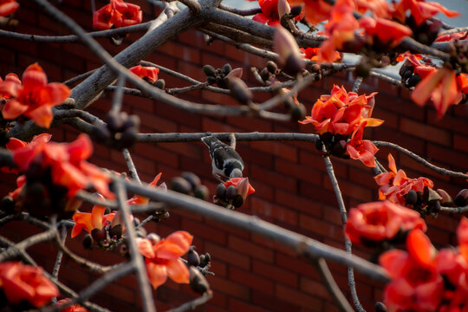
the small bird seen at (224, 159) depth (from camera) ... 2.2 meters
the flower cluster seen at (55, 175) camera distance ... 1.4 meters
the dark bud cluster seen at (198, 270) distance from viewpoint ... 2.1 meters
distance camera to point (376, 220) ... 1.6 meters
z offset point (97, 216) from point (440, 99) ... 0.4 meters
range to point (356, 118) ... 2.1 meters
